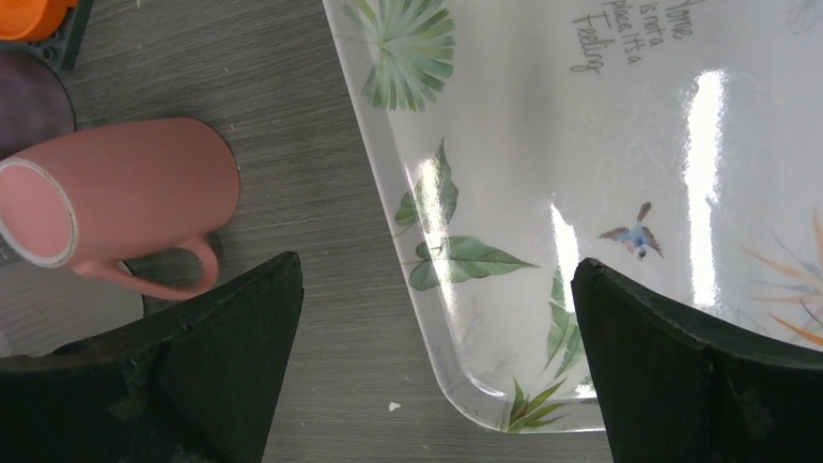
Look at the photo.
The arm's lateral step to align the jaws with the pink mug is 0.165 metres left.
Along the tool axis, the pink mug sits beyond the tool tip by 0.077 metres.
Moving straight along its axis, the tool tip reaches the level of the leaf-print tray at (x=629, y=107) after 0.105 metres.
